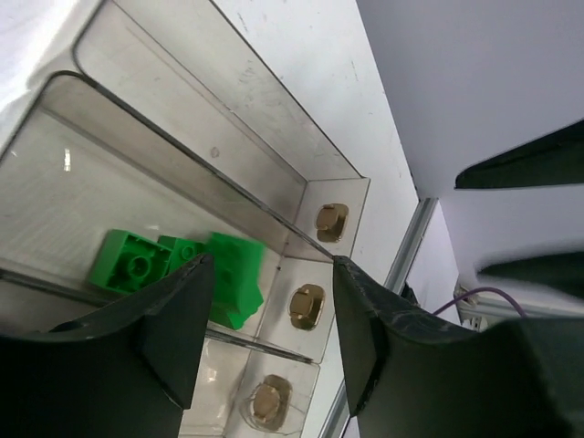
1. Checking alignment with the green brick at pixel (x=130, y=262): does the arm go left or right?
Left
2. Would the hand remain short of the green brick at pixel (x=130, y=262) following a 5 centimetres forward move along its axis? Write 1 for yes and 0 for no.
0
